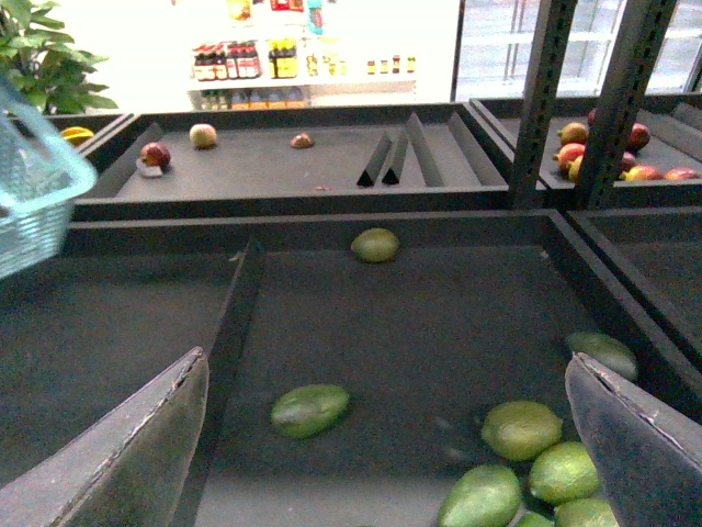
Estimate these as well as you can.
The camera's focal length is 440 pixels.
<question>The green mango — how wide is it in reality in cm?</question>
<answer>5.8</answer>
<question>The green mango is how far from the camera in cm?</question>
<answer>52.9</answer>
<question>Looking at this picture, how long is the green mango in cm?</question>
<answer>9.7</answer>
